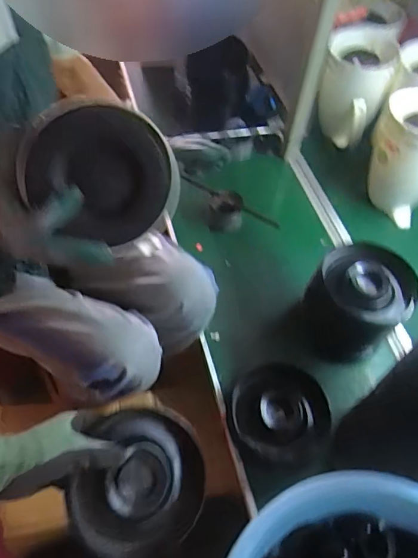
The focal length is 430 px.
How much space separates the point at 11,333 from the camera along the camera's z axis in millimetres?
675

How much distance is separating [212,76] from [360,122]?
0.367m

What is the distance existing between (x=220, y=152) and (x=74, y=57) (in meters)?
0.298

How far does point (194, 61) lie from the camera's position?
1.000 meters

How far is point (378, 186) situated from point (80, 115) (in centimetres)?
71.0

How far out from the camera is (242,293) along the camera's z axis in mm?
849

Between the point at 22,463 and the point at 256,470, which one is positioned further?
the point at 256,470

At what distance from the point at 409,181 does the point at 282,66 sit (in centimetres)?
51.9

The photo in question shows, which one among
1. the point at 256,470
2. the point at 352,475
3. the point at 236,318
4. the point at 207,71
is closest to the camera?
the point at 352,475

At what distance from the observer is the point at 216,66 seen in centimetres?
100.2

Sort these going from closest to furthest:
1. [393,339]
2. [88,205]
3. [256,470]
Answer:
[88,205] < [256,470] < [393,339]

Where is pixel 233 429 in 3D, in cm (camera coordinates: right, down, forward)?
(3.9, 23.9, 68.9)

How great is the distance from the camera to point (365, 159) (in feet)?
3.444

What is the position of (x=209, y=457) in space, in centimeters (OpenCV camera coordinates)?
(0.0, 29.4, 71.6)

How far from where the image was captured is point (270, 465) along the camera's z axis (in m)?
0.656

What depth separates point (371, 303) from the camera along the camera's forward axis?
672mm

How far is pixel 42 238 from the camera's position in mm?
459

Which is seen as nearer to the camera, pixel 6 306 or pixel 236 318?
pixel 6 306

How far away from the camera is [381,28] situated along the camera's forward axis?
3.332 ft

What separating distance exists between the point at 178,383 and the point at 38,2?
24.88 inches

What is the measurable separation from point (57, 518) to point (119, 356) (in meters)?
0.267

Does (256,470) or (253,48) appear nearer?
(256,470)

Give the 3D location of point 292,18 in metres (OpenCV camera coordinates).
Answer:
(0.199, -0.617, 1.028)
